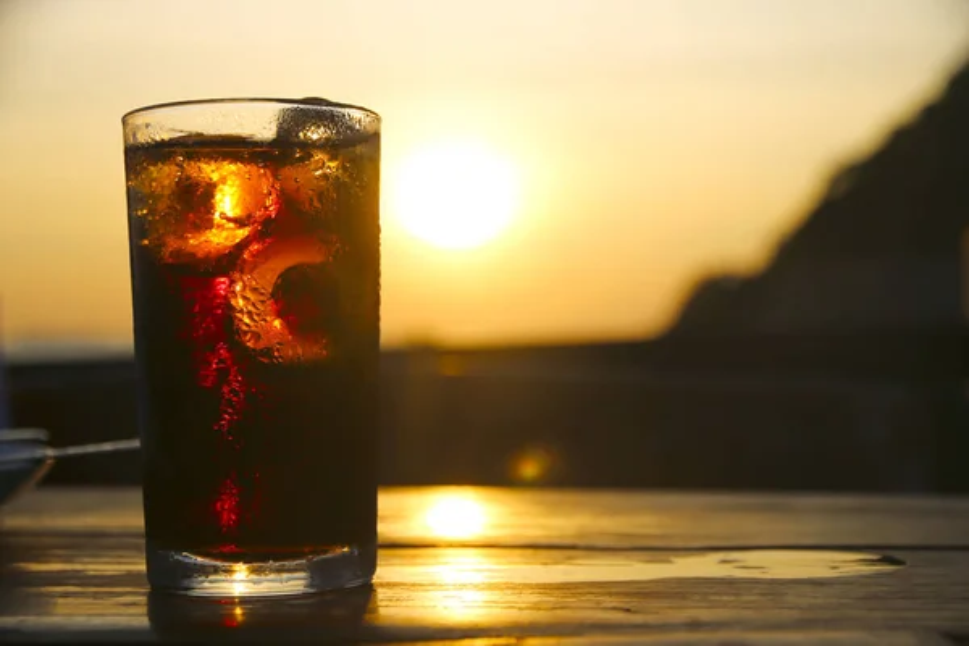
From the viewpoint of this photo, the tall glass at column 254, row 341 is 20.4 in away.
The camera's distance to the glass base at column 260, row 574 comes out to 20.1 in.
Measured from the camera, the ice cube at column 201, row 205 is 21.0 in away.
The estimated distance from the ice cube at column 201, row 205 to the glass rim at column 254, row 100 is 1.3 in.
